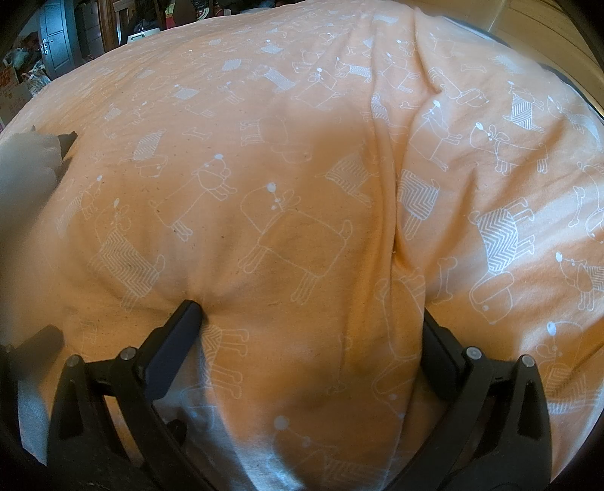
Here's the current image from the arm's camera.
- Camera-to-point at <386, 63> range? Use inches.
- Around 5.8 inches
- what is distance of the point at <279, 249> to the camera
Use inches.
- Around 3.8 inches
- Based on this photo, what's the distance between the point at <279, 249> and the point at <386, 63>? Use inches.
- Around 7.3 inches
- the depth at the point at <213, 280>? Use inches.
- Around 3.7 inches
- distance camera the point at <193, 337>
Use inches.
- Around 3.3 inches
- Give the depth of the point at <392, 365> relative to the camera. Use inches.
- Around 2.9 inches
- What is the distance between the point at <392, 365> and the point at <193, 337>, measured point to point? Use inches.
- Around 3.1 inches
